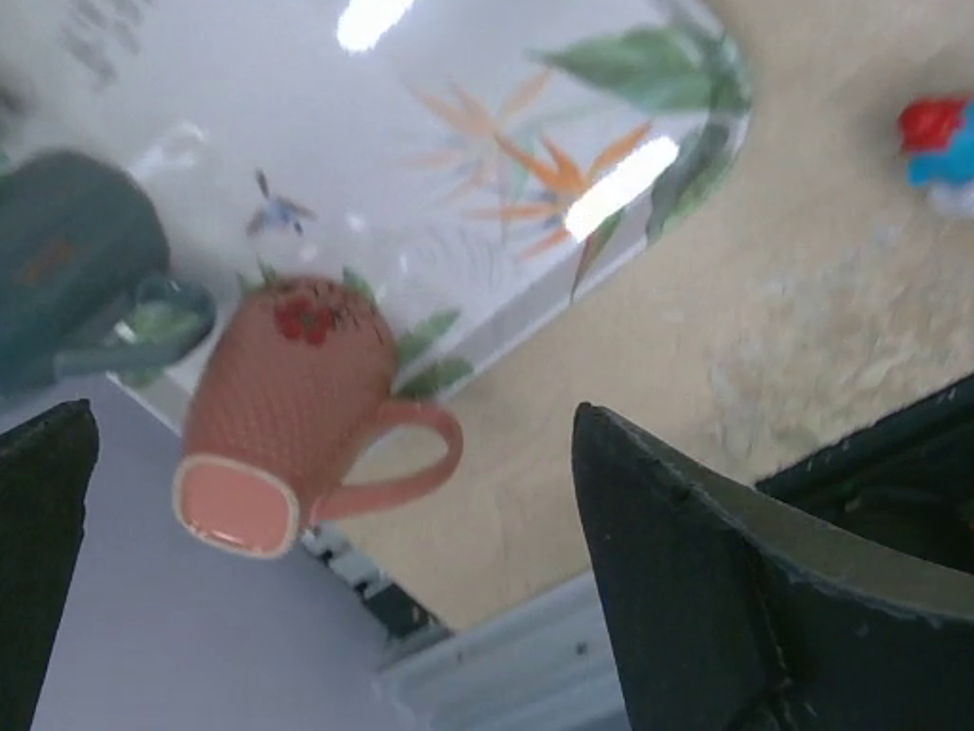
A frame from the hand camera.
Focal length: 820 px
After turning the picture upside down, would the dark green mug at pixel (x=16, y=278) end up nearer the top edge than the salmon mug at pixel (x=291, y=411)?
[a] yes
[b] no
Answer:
[b] no
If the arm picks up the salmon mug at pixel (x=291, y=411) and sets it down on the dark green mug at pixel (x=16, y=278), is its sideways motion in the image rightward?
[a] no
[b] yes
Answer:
[a] no
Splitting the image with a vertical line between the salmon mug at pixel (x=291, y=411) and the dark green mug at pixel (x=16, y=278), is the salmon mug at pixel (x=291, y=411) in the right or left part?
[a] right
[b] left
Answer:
[a] right
